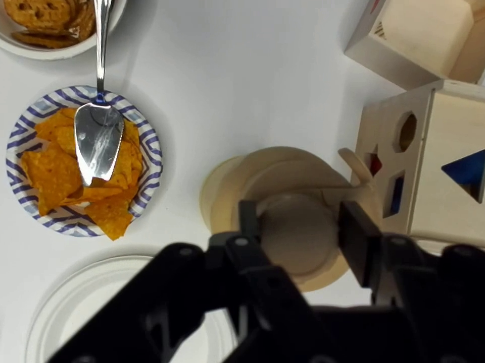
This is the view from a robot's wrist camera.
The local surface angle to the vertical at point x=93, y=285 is 66 degrees.
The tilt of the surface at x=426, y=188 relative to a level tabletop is 3 degrees.
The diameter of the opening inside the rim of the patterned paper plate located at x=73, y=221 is 13.7 cm.
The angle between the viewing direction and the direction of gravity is 8 degrees.
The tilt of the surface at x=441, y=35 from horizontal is 1 degree.
